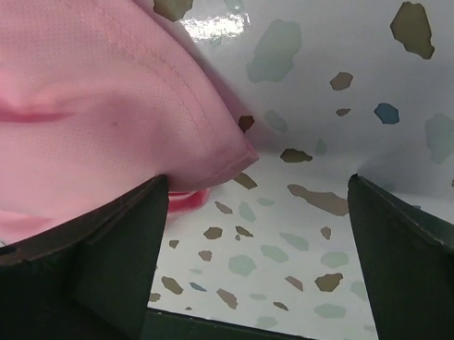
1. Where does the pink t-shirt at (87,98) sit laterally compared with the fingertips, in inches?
Probably 2.5 in left.
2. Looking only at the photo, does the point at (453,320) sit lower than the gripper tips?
Yes.
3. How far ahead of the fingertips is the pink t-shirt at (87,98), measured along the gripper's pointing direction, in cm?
Looks like 1.8 cm.
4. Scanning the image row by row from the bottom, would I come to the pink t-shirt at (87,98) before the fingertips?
No.
